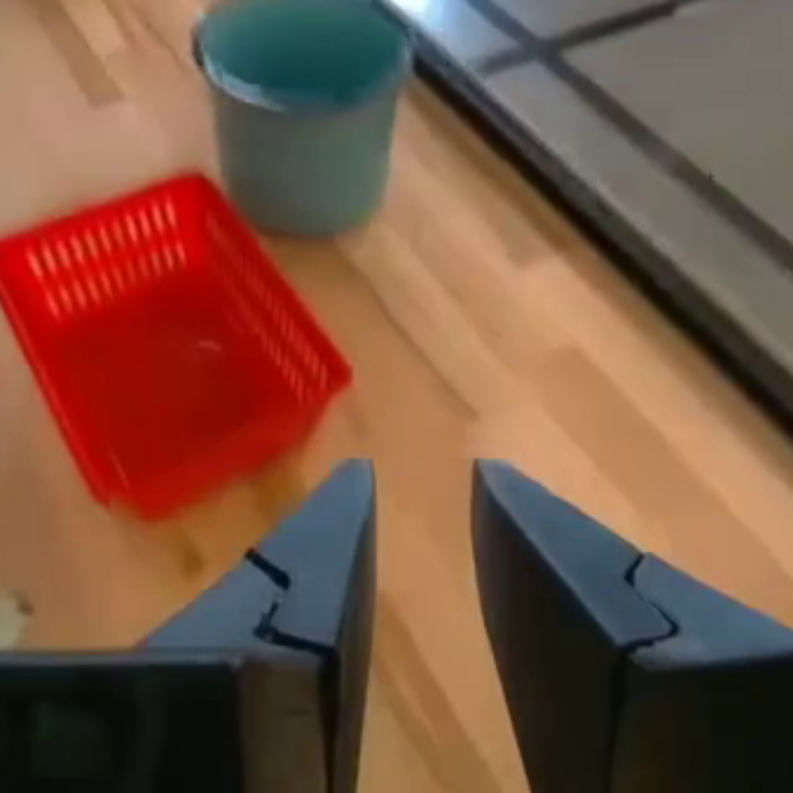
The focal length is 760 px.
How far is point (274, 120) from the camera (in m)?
0.361
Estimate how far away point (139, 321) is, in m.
0.393
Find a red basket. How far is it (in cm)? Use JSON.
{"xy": [188, 363], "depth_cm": 37.9}
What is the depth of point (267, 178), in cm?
39.7
